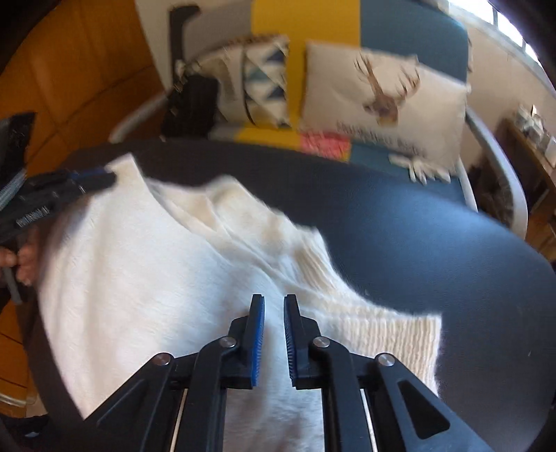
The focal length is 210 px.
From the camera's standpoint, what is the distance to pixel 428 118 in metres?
0.391

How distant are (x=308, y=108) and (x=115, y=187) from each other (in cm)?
56.0

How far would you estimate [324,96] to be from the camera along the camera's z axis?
491 mm

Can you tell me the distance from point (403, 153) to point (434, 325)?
1.742 ft

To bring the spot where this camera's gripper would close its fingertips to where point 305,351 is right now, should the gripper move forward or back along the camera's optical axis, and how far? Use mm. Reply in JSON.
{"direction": "back", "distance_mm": 55}

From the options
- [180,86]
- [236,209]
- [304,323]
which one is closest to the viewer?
[304,323]

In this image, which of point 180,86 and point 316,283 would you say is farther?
point 180,86

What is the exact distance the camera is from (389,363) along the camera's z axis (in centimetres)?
6.0

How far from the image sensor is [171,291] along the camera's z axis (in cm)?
14.3

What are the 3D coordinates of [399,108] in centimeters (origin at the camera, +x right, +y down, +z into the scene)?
(31.8, -33.8, 41.3)

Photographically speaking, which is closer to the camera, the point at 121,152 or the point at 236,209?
the point at 236,209

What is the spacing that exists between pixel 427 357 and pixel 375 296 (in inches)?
2.60

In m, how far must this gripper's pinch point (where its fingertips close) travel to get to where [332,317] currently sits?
0.042

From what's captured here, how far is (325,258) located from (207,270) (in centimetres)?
9.0

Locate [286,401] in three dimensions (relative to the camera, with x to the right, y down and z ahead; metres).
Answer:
(0.006, 0.098, 0.105)

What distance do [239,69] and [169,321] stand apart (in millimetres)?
680

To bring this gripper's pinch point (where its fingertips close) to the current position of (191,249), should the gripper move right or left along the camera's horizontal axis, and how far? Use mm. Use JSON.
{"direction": "left", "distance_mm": 68}

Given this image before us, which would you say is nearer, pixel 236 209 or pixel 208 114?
pixel 236 209

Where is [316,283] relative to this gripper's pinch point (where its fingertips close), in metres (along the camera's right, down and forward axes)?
(0.028, -0.005, 0.022)

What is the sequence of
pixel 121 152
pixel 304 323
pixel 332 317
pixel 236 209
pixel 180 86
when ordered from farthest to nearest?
pixel 180 86
pixel 121 152
pixel 236 209
pixel 332 317
pixel 304 323

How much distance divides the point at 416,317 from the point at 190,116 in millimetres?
715

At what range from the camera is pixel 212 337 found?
5.00 inches

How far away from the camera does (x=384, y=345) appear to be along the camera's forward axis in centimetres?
12.4

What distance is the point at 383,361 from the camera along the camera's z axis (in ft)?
0.204

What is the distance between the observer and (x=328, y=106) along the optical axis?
1.642 ft

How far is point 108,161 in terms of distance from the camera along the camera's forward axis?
339 mm

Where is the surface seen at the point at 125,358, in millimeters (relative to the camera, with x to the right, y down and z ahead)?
(-109, 86, 111)
